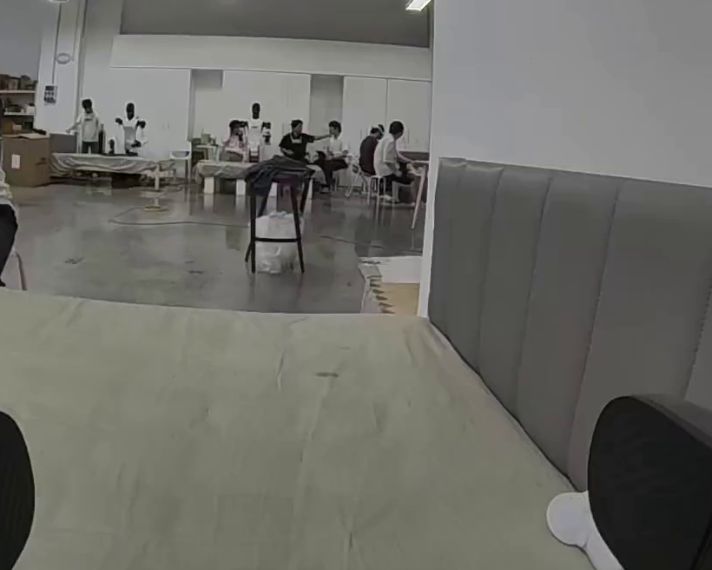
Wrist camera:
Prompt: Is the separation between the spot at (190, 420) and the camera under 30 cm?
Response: no

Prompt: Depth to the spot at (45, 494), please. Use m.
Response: 0.465 m

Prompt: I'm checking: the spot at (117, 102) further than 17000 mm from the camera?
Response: no

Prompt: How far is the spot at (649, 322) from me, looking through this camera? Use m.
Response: 0.454 m

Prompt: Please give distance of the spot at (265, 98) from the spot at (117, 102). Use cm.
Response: 258.2 cm

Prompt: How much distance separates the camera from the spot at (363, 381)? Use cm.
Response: 86.3 cm

